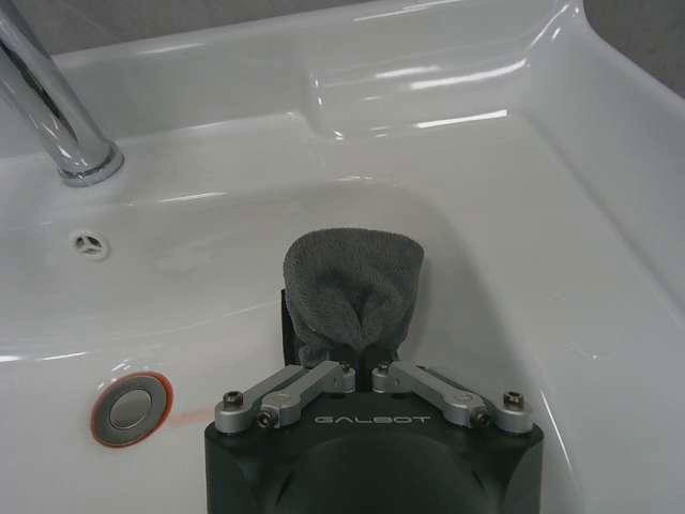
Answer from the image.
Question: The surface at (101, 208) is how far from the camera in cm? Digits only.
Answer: 31.3

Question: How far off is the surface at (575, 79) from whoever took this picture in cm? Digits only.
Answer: 28.8

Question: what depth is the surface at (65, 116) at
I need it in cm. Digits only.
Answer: 29.5

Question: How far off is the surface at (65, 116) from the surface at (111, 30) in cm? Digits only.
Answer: 8.6

